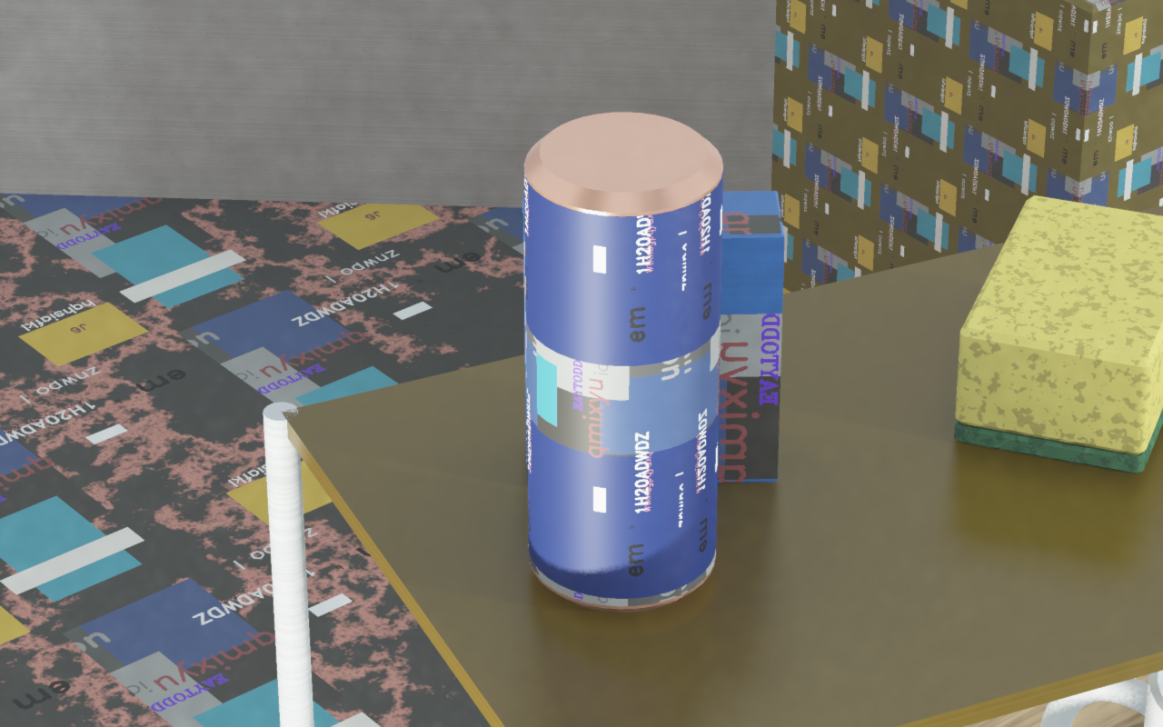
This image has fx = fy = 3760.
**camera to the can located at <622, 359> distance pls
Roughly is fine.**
Seen from the camera, the can located at <622, 359> lies at a depth of 39 in.

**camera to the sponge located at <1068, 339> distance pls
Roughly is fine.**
Seen from the camera, the sponge located at <1068, 339> lies at a depth of 43 in.

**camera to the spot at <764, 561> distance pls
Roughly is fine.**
Seen from the camera, the spot at <764, 561> lies at a depth of 42 in.

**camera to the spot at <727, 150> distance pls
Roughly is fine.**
Seen from the camera, the spot at <727, 150> lies at a depth of 156 in.

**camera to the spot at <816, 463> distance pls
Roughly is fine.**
Seen from the camera, the spot at <816, 463> lies at a depth of 44 in.

